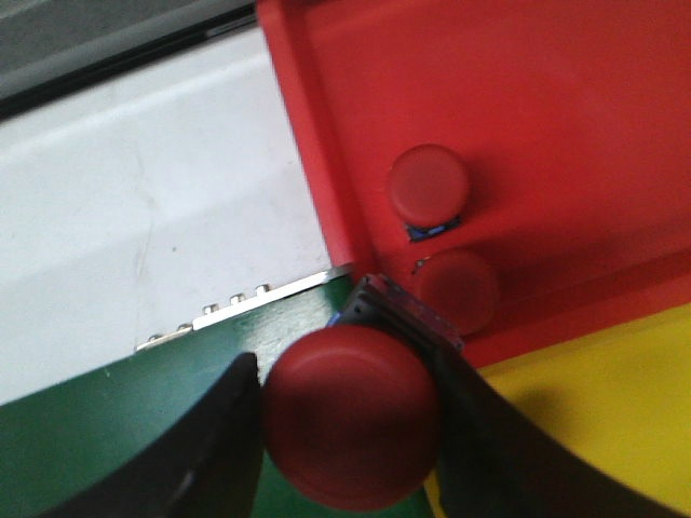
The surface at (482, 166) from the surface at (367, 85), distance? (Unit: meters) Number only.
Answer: 0.09
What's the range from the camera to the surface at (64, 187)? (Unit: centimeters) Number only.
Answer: 35
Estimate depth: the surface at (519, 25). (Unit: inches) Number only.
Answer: 12
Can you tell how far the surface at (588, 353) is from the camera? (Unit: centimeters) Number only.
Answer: 30
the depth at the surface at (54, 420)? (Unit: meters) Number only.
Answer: 0.26
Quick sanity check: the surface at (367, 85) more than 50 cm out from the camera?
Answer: Nope.
